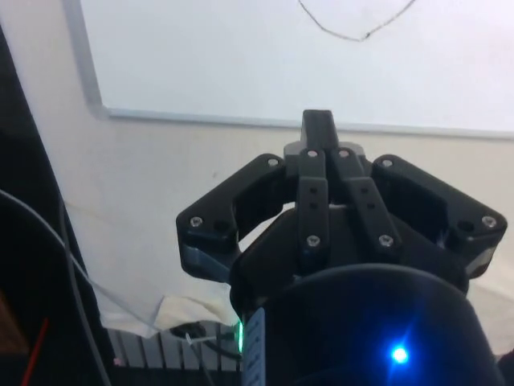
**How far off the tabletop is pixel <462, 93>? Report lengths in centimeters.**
Its height is 0.0 cm.

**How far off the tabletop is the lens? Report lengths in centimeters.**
The camera is at 50.1 cm.

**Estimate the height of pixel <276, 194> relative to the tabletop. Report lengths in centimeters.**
Its height is 36.7 cm.

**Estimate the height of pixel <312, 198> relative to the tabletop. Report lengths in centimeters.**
It's 39.1 cm up.

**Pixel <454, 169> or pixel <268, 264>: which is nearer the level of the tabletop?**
It's pixel <454, 169>.

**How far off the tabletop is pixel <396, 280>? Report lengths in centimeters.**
Its height is 43.0 cm.

